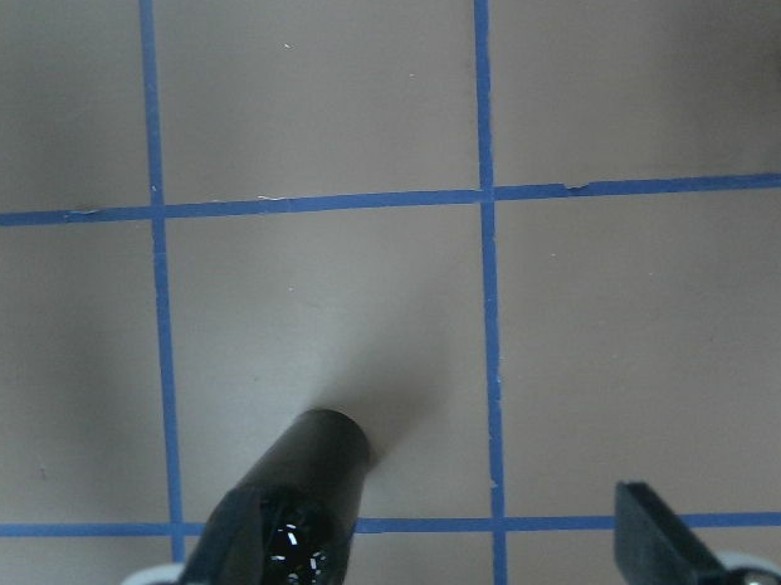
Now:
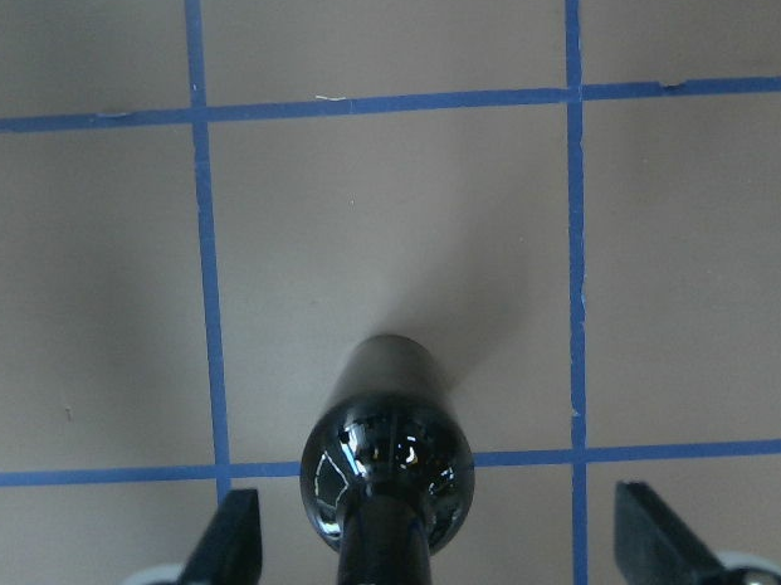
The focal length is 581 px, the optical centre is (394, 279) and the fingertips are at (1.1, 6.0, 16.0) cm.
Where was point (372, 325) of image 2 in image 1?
[308, 400]
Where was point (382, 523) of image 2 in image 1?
out of view
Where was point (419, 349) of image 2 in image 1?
[349, 422]
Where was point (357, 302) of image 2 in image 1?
[294, 379]
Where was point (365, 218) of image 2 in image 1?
[301, 304]
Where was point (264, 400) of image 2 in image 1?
[213, 466]
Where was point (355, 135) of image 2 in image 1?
[293, 230]
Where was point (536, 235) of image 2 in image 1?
[455, 321]
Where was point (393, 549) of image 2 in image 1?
out of view
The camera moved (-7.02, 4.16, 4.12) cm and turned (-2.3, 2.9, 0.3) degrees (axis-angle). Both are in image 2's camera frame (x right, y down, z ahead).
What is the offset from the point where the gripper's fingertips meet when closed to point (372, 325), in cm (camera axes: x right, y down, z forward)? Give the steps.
Same point in image 1: (308, 400)
Lens distortion: small
Corrected for the turn = (308, 400) rotated by (2.3, -2.9, -0.3) degrees = (279, 377)
Disparity in x = 279 - 372 = -93 px
Pixels from centre = 279 - 394 = -115 px
Depth = (focal length * move right - pixels from centre * move ahead) / disparity = (581 * (-7.02) - (-115) * 4.12) / (-93) = (-4078.62 - (-473.8)) / (-93) = -3604.82 / (-93) = 38.8 cm
Right of the camera = (x - centre x) * depth / focal length = (372 - 394) * 38.8 / 581 = -1.5 cm
Down from the camera = (y - centre y) * depth / focal length = (325 - 279) * 38.8 / 581 = 3.1 cm
Offset = (right, down, depth) - fingertips = (-1.5, 3.1, 38.8) - (1.1, 6.0, 16.0) = (-2.6, -2.9, 22.8) cm
Would closing now pinch that exact spot? no
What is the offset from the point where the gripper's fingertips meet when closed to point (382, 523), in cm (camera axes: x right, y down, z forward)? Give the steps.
Same point in image 1: out of view, so can't triangulate
Depth ~ 18.9 cm
Right of the camera = (x - centre x) * depth / focal length = (382 - 394) * 18.9 / 581 = -0.4 cm
Down from the camera = (y - centre y) * depth / focal length = (523 - 279) * 18.9 / 581 = 7.9 cm
Offset = (right, down, depth) - fingertips = (-0.4, 7.9, 18.9) - (1.1, 6.0, 16.0) = (-1.5, 1.9, 2.9) cm
Would closing now pinch that exact spot? no
